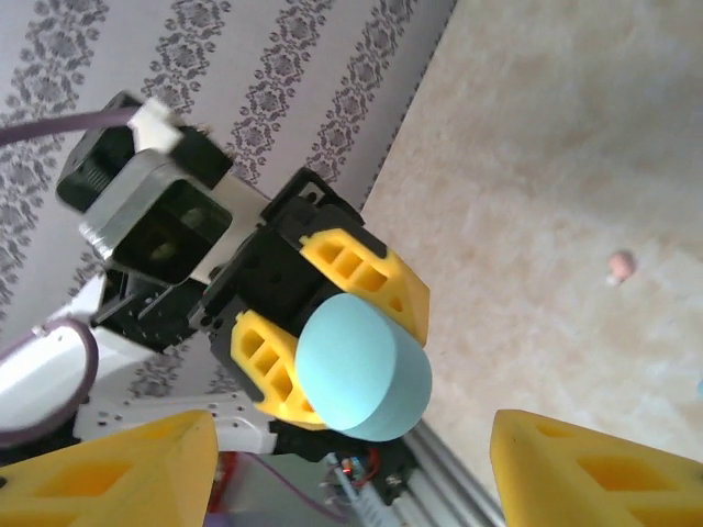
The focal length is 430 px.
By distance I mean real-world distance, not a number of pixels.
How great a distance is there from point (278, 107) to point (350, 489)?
58.2 centimetres

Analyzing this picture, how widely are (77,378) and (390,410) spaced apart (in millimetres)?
300

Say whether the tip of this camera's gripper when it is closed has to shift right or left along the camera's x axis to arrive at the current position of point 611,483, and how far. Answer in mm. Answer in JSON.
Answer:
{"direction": "right", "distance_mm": 43}

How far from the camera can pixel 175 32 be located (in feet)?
1.970

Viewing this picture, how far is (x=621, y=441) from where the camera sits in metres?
0.073

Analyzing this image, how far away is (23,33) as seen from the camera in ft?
1.746

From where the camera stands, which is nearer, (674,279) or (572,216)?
(674,279)

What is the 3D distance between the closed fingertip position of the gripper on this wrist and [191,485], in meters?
0.034

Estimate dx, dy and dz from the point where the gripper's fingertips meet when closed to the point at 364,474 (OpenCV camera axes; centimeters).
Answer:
(1.5, 22.7, 45.3)

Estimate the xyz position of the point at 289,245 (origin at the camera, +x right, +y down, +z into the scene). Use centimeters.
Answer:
(-3.0, -1.1, 20.7)

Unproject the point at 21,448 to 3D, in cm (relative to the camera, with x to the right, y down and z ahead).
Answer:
(-28.9, 15.8, 37.4)

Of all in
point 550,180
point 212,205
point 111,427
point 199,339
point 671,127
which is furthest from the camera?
point 199,339

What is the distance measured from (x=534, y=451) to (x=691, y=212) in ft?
1.211

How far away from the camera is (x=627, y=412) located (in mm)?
339

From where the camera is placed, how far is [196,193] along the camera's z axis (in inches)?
6.30

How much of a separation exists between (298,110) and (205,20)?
7.20 inches

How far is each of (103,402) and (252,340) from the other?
0.331 metres

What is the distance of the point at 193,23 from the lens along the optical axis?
60.7 centimetres

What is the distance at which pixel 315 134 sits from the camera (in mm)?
741

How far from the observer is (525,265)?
17.84 inches

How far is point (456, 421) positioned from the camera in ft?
1.536

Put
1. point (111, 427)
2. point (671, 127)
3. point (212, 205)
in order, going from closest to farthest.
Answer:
point (212, 205), point (671, 127), point (111, 427)

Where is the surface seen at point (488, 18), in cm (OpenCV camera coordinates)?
(19.8, -36.3, 62.2)

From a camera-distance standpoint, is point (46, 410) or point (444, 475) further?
point (444, 475)

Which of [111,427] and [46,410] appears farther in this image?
[111,427]

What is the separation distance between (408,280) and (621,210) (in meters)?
0.316

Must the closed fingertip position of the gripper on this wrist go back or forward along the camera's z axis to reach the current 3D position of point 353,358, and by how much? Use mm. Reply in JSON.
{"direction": "forward", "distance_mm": 49}
